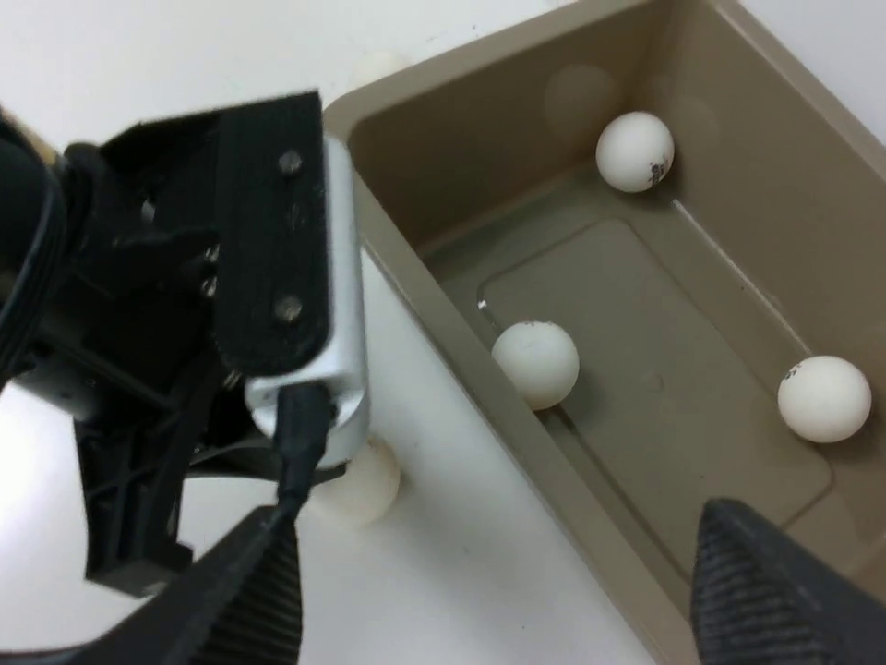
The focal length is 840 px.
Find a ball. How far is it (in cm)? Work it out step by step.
Pixel: (826, 398)
Edge pixels: (793, 431), (857, 367)
Size in the image = sqrt((857 - 793)^2 + (431 - 367)^2) = 91 px
True size: about 4.0 cm
Depth = focal length * true size / size in the image = 840 * 4.0 / 91 = 36.9 cm
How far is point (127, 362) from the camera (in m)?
0.20
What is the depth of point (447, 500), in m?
0.37
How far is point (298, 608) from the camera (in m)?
0.12
